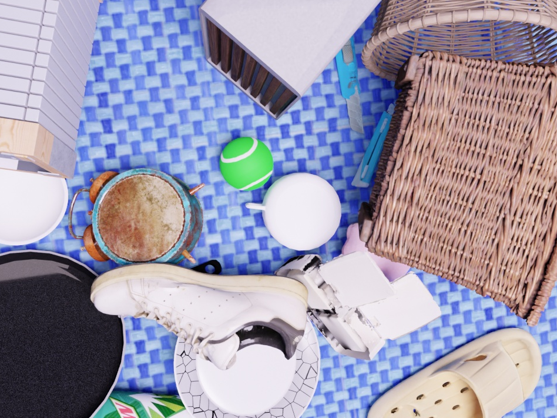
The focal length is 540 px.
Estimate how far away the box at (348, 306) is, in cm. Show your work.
Edge pixels: (292, 257), (371, 358)
Real span across the line of sight ≈ 15.1 cm
Apparent span = √((371 − 292)² + (358 − 257)²) = 128 px
Distance = focal length × real span / apparent span = 540 × 15.1 / 128 = 63.7 cm
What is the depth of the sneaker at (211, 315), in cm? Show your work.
Edge pixels: (90, 299), (307, 322)
Real span across the line of sight ≈ 24.1 cm
Apparent span = √((307 − 90)² + (322 − 299)²) = 218 px
Distance = focal length × real span / apparent span = 540 × 24.1 / 218 = 59.7 cm
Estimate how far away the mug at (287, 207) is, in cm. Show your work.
Edge pixels: (275, 180), (329, 240)
Real span across the line of sight ≈ 9.9 cm
Apparent span = √((329 − 275)² + (240 − 180)²) = 81 px
Distance = focal length × real span / apparent span = 540 × 9.9 / 81 = 66.0 cm
